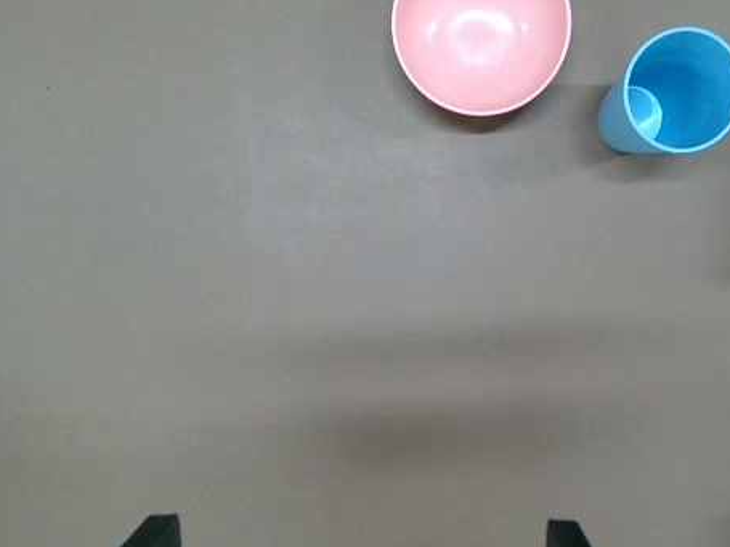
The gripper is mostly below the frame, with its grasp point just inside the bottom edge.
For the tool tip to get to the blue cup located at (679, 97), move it 225mm to the right, 186mm up and 342mm forward.
